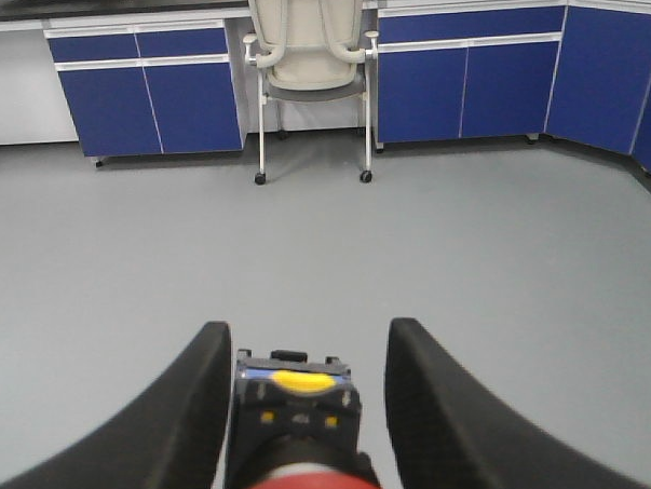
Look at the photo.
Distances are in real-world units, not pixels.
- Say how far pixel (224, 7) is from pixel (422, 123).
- 103 cm
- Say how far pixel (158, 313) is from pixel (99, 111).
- 125 cm
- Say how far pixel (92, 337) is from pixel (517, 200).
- 167 cm
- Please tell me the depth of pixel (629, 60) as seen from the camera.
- 215 cm
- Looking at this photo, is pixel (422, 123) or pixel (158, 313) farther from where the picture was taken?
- pixel (422, 123)
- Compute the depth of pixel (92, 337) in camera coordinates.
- 164 cm
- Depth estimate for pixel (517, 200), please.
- 221 cm
